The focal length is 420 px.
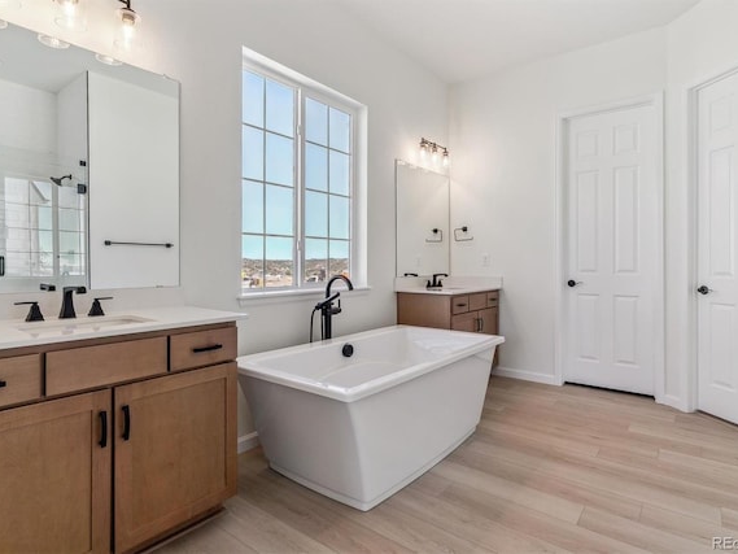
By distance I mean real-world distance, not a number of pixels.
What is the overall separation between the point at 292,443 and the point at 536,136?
332cm

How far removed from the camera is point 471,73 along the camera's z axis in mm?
4054

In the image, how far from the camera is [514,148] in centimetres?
393

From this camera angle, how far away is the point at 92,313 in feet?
5.98

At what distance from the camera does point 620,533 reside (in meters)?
1.65

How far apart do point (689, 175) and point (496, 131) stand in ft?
5.44

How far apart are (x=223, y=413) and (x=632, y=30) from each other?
13.0 ft

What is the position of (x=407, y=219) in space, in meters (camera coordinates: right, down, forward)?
(0.35, -0.51, 3.77)

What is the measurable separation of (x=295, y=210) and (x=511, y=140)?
229 centimetres

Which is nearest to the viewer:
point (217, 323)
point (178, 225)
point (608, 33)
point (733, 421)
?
point (217, 323)

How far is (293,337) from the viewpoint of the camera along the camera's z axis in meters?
2.77

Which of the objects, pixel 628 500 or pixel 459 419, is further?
pixel 459 419

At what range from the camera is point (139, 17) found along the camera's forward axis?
1.99m

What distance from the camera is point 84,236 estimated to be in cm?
189

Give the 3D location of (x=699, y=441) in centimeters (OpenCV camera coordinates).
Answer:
(200, 100, 250)

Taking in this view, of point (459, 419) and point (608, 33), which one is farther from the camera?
point (608, 33)

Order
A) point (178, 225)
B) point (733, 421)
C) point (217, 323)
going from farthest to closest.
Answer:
point (733, 421), point (178, 225), point (217, 323)

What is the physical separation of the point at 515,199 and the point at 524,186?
0.46ft

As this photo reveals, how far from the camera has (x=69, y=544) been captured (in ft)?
4.45

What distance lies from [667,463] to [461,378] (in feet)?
3.86

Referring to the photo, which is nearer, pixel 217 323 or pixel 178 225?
pixel 217 323

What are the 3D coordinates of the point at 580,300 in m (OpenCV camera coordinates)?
(1.87, 0.21, 3.68)

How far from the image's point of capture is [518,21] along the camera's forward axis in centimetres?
316
